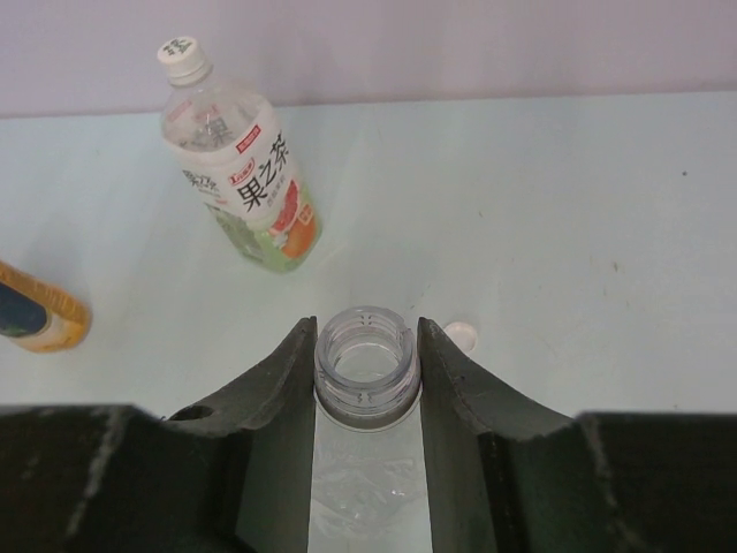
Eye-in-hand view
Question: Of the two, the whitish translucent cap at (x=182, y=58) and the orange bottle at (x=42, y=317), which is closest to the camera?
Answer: the whitish translucent cap

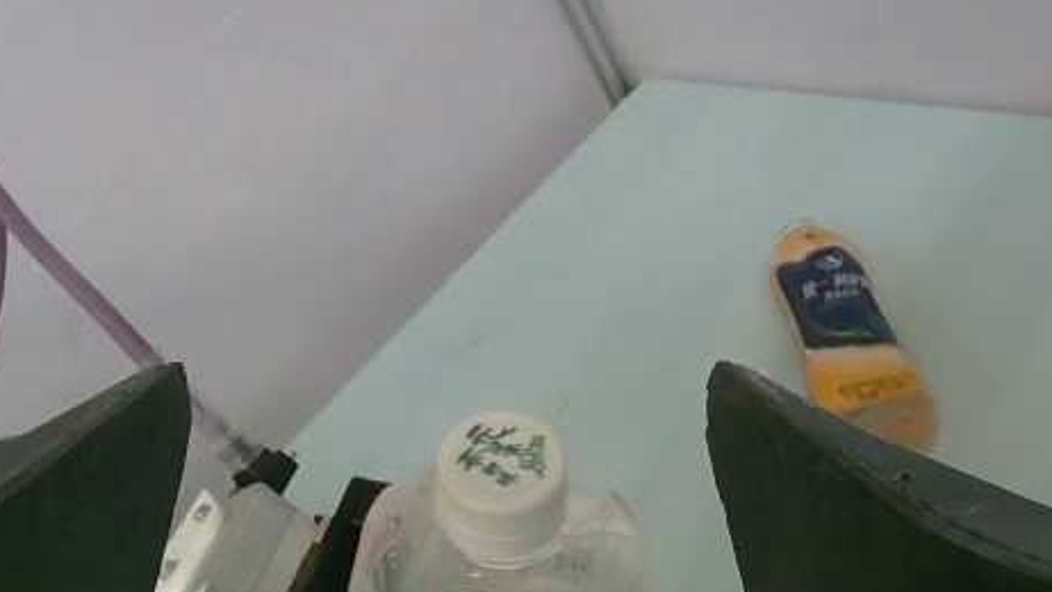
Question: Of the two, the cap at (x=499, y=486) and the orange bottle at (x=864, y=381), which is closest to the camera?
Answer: the cap

